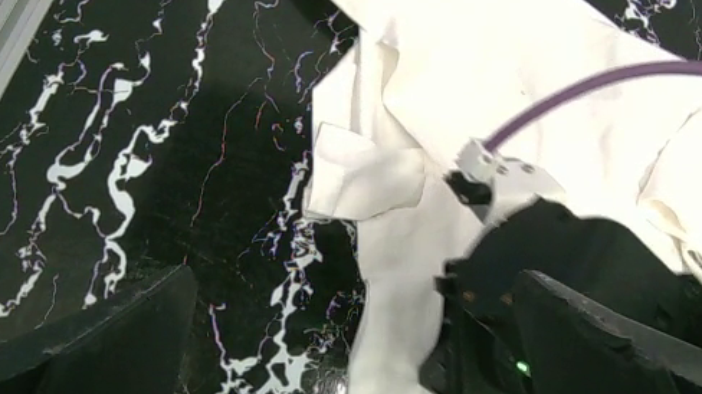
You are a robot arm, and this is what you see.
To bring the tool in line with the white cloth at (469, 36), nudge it right.
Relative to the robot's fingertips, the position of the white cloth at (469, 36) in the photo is higher.
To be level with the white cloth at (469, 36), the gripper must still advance 369 millimeters.
